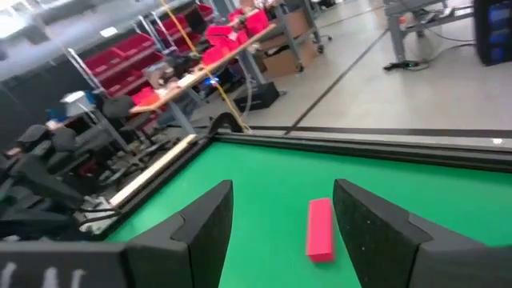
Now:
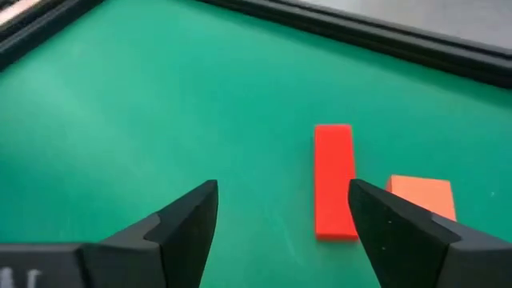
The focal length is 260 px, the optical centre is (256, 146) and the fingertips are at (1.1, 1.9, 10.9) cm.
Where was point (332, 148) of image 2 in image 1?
[318, 210]
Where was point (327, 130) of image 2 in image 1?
[316, 202]
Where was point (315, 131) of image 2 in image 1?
[310, 204]
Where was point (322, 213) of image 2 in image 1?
[311, 244]
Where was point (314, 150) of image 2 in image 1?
[308, 213]
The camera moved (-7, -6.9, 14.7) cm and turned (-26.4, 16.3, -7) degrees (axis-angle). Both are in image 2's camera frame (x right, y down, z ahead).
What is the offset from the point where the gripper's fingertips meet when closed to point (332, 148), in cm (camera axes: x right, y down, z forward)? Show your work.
In image 1: (318, 210)
Lens distortion: small
With the camera's turn undone = (318, 210) rotated by (26.4, -16.3, 7) degrees = (241, 90)
Parallax in x = 241 - 332 = -91 px
Pixels from centre = 241 - 256 = -15 px
Depth = (focal length * move right - pixels from centre * move ahead) / parallax = (260 * (-7) - (-15) * 14.7) / (-91) = (-1820 - (-220.5)) / (-91) = -1599.5 / (-91) = 17.6 cm
Right of the camera = (x - centre x) * depth / focal length = (332 - 256) * 17.6 / 260 = 5.1 cm
Down from the camera = (y - centre y) * depth / focal length = (148 - 146) * 17.6 / 260 = 0.1 cm
Offset = (right, down, depth) - fingertips = (5.1, 0.1, 17.6) - (1.1, 1.9, 10.9) = (4.0, -1.8, 6.7) cm
Would closing now pinch that exact spot? no
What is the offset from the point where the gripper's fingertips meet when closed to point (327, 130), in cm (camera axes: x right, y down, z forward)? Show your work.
In image 1: (316, 202)
Lens distortion: small
With the camera's turn undone = (316, 202) rotated by (26.4, -16.3, 7) degrees = (240, 82)
Parallax in x = 240 - 327 = -87 px
Pixels from centre = 240 - 256 = -16 px
Depth = (focal length * move right - pixels from centre * move ahead) / parallax = (260 * (-7) - (-16) * 14.7) / (-87) = (-1820 - (-235.2)) / (-87) = -1584.8 / (-87) = 18.2 cm
Right of the camera = (x - centre x) * depth / focal length = (327 - 256) * 18.2 / 260 = 5.0 cm
Down from the camera = (y - centre y) * depth / focal length = (130 - 146) * 18.2 / 260 = -1.1 cm
Offset = (right, down, depth) - fingertips = (5.0, -1.1, 18.2) - (1.1, 1.9, 10.9) = (3.9, -3.0, 7.3) cm
Would closing now pinch that exact spot? no
